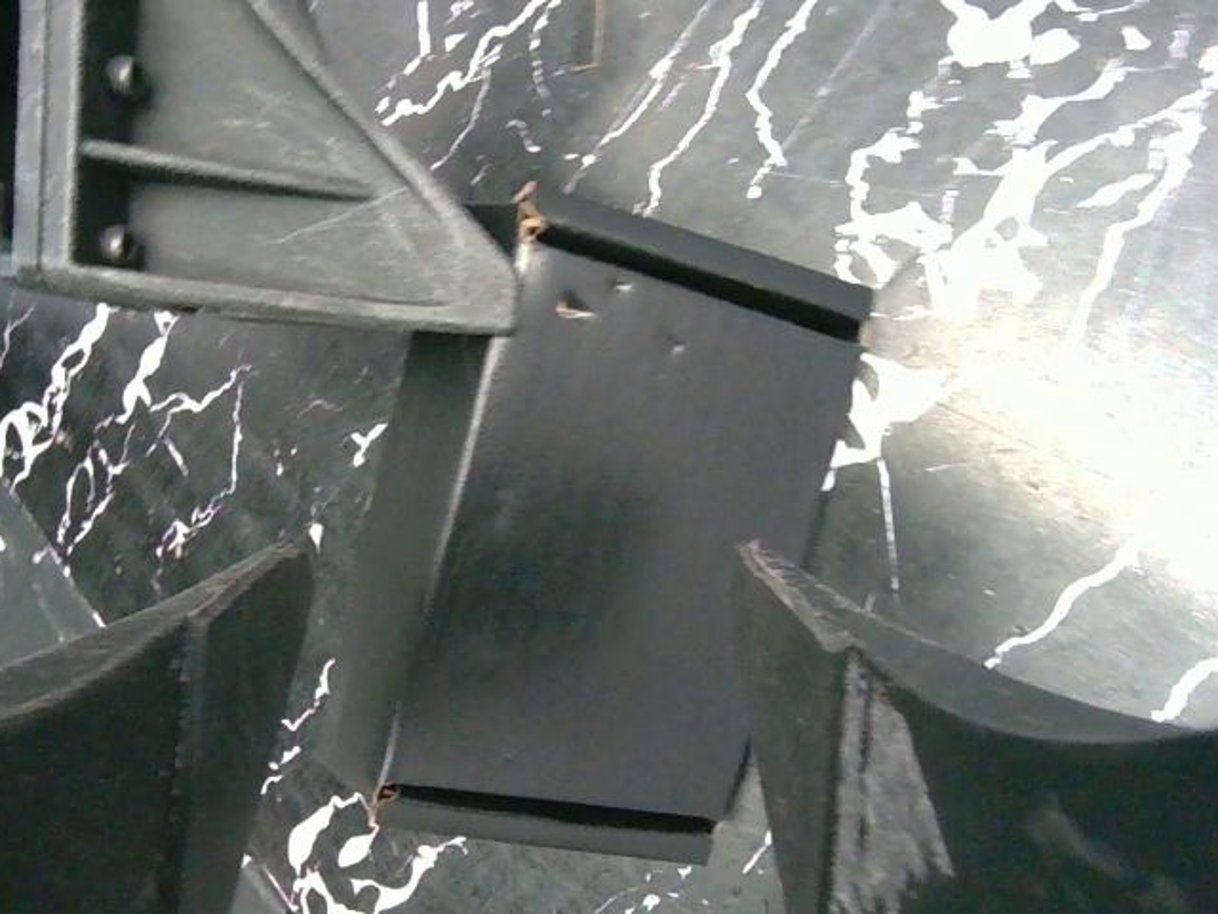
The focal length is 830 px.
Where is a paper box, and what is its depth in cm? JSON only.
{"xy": [606, 515], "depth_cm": 17.4}
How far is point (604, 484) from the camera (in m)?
0.17
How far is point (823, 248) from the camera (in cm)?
20.0
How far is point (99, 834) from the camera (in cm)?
8.2
